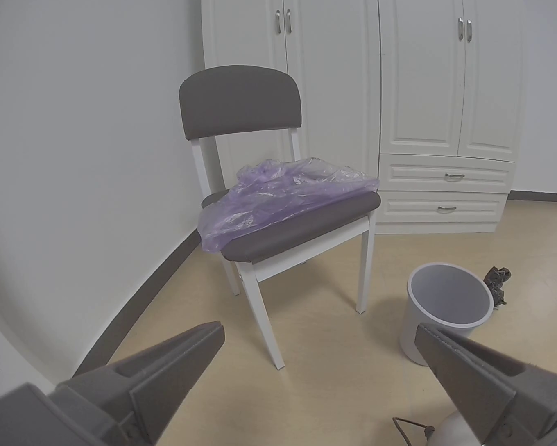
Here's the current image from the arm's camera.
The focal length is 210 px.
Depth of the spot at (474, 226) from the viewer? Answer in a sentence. Relative to the camera, the spot at (474, 226) sits at a depth of 34.9 inches.
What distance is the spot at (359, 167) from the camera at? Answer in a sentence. Along the camera's viewing axis, the spot at (359, 167) is 36.7 inches out.
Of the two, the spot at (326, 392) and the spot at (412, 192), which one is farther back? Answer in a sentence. Out of the spot at (326, 392) and the spot at (412, 192), the one further from the camera is the spot at (412, 192).
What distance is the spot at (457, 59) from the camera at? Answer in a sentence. The distance from the camera to the spot at (457, 59) is 22.0 inches.
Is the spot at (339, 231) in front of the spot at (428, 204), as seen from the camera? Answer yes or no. yes
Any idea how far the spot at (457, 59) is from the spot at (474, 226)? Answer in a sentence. The estimated distance from the spot at (474, 226) to the spot at (457, 59) is 35.2 inches.
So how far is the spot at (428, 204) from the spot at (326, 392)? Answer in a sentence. The direct distance between the spot at (428, 204) and the spot at (326, 392) works out to 37.9 inches.
